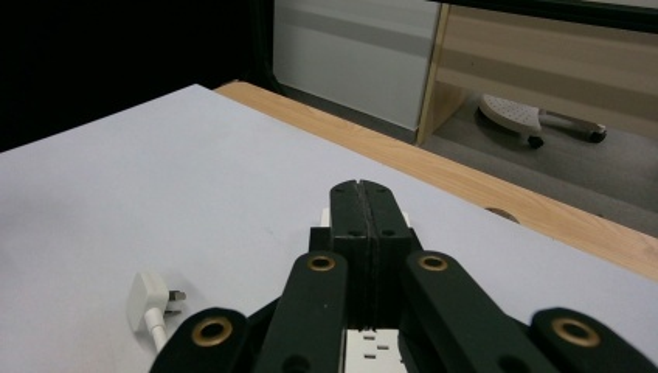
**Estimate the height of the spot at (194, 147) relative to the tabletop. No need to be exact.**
about 0.00 metres

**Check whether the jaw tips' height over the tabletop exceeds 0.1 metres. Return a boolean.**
true

